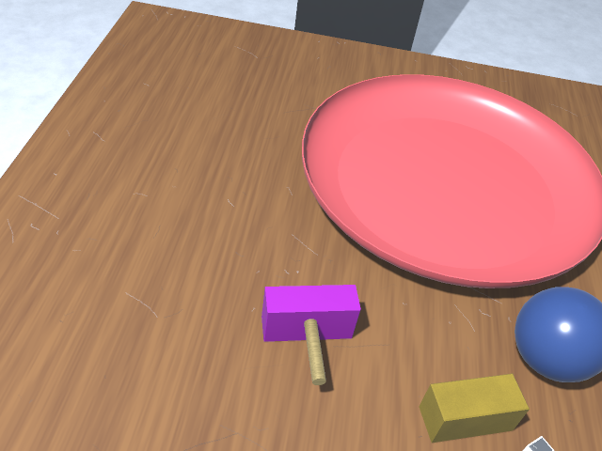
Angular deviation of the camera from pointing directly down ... 44°
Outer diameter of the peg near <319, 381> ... 9 mm
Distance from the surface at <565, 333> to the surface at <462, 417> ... 91 mm
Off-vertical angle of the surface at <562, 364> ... 12°
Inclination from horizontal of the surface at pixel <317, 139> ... 34°
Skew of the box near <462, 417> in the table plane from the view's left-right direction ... 11°
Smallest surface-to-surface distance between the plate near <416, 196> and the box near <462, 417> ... 77 mm
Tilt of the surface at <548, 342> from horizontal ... 63°
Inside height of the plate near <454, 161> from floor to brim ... 28 mm
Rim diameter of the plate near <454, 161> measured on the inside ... 275 mm
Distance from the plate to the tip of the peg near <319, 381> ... 46 mm
